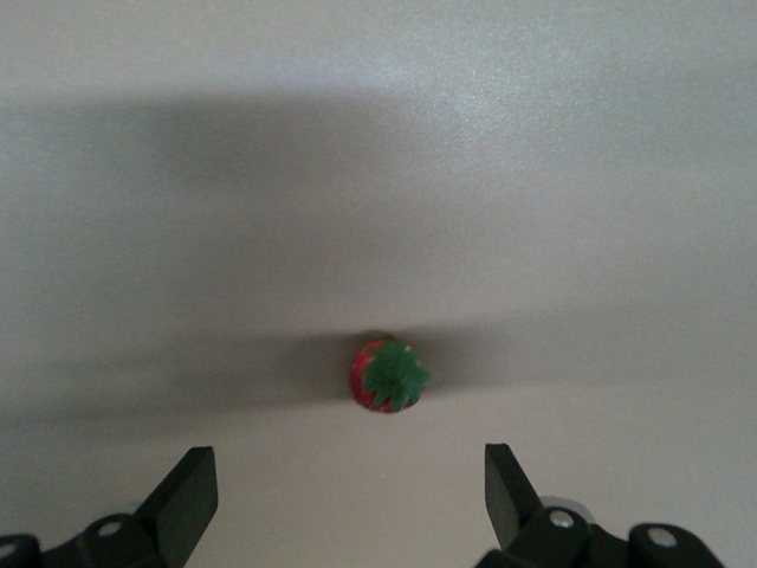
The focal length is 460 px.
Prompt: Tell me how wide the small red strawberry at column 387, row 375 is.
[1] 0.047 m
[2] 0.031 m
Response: 2

